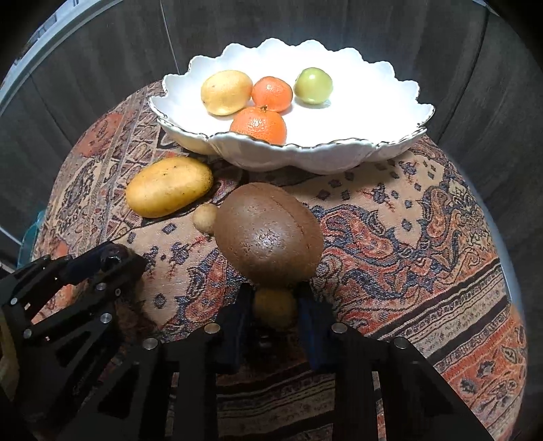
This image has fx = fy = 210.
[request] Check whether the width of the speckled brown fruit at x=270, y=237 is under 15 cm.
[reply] yes
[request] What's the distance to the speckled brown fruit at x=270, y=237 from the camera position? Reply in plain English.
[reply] The speckled brown fruit at x=270, y=237 sits about 9.5 cm away.
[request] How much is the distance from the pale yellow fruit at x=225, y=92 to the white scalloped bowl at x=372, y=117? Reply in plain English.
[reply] ~16.3 cm
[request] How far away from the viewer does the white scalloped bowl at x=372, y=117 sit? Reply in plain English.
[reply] I'd estimate 19.2 cm.
